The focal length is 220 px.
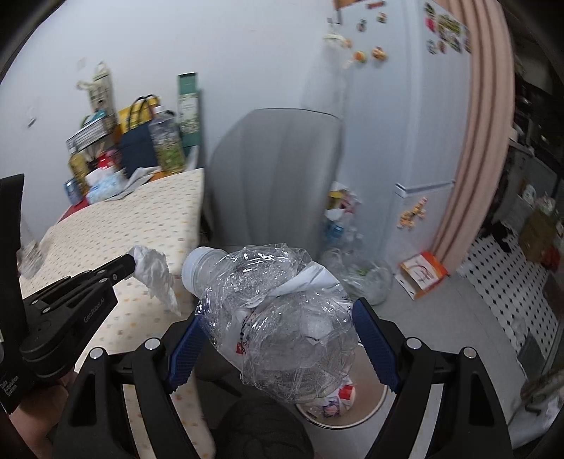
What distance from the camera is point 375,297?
36.02 inches

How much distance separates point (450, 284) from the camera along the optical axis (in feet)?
3.439

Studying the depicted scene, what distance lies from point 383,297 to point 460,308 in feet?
1.968

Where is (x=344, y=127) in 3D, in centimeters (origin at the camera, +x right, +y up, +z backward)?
(33.0, 59.7, -99.2)

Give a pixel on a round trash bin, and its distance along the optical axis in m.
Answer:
(366,388), 0.531 m

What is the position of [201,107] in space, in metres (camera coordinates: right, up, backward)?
(-0.387, 0.647, -0.843)

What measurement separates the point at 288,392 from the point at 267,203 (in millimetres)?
580

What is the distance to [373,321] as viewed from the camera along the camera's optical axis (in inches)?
3.27

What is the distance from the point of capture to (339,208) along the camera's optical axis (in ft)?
3.868

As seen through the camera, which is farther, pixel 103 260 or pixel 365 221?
pixel 365 221

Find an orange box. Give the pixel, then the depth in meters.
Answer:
[423, 274], 1.017 meters

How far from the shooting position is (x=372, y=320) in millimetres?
84

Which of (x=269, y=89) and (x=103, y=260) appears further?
(x=269, y=89)

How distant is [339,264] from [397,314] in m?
0.435

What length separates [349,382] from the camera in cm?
60.8

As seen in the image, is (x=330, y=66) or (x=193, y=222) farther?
(x=330, y=66)

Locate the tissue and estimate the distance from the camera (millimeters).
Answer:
(155, 274), 194 millimeters

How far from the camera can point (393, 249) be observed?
3.262 feet

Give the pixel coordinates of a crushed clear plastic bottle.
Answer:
[282,317]

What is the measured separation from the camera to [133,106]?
21.24 inches

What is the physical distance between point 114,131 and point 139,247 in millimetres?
989
